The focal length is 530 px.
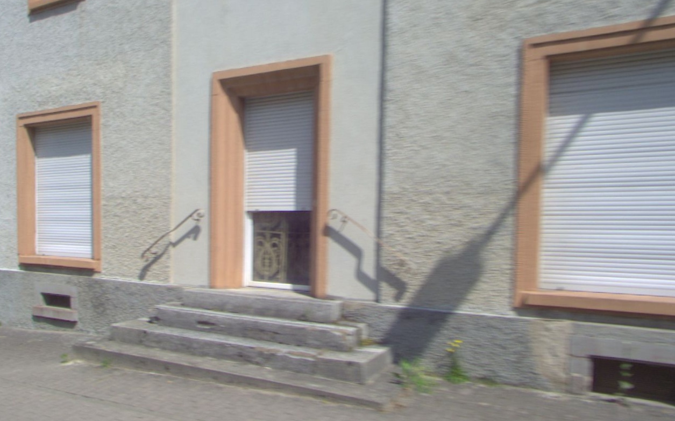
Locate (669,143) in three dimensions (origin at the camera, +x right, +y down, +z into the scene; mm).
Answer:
(2634, -500, 4650)

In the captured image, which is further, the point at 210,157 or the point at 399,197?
the point at 210,157

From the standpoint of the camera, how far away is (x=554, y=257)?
4.94 m

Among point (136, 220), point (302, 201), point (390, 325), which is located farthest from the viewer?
point (136, 220)

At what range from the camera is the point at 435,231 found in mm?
5118

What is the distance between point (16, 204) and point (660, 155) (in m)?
8.17

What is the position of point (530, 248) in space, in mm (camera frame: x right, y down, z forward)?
(1650, 330, 4827)

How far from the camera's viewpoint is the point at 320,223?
563cm

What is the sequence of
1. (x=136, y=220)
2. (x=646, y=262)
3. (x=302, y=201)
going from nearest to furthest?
(x=646, y=262)
(x=302, y=201)
(x=136, y=220)

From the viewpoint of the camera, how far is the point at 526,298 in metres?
4.79

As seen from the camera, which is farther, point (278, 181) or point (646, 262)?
point (278, 181)

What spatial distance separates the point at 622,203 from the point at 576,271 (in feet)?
2.10

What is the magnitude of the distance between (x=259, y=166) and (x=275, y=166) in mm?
227

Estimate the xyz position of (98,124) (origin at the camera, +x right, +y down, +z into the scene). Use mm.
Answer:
(-3263, -1135, 6967)

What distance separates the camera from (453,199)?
5064mm

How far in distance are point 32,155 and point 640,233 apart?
7834 mm

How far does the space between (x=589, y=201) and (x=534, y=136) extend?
718 mm

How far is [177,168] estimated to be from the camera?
6.47 meters

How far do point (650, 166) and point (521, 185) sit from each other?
97 cm

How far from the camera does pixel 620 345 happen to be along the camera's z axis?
4.46 metres

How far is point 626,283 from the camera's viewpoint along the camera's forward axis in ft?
15.5

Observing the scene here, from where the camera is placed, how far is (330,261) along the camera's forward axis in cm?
560

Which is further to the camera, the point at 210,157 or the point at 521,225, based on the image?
the point at 210,157
